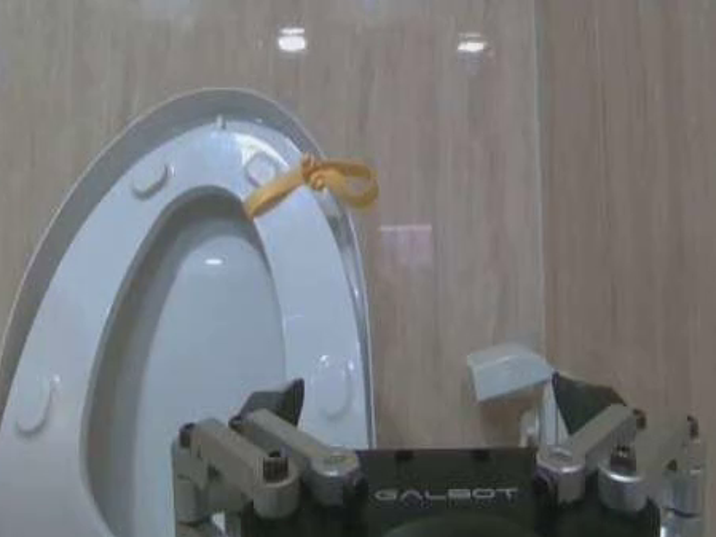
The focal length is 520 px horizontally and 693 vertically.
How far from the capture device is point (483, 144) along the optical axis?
0.918 metres

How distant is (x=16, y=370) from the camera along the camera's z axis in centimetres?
60.7

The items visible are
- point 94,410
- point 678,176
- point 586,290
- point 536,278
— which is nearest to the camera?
point 678,176

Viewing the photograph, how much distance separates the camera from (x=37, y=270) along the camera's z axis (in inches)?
24.66

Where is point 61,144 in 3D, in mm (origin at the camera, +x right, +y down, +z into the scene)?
(-511, -163, 934)

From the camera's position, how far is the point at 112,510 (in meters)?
0.575

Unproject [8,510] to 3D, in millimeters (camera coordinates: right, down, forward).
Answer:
(-337, 176, 541)

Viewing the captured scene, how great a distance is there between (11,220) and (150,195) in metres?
0.441

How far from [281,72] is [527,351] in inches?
22.30

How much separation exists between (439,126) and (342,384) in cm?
50.8

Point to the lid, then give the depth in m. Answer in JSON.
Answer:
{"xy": [64, 278], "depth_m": 0.622}

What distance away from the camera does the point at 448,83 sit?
3.029ft

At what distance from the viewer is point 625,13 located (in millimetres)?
573

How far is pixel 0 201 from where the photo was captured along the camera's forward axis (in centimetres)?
93.1

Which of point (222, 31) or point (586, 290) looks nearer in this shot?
point (586, 290)

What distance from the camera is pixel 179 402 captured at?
23.93 inches

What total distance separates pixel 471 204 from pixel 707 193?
0.498m

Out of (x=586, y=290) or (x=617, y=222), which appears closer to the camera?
(x=617, y=222)
